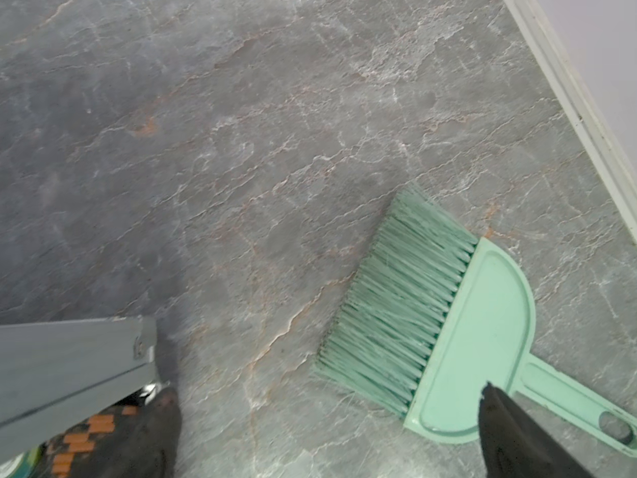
(1) is the surface at (544,334) closer than 20 inches to the camera
Yes or no?
Solution: yes
(2) is the surface at (401,433) closer than 4 inches to the camera
Yes or no?
Solution: no
(3) is the surface at (429,281) closer than 5.4 inches to the camera
Yes or no?
Solution: no
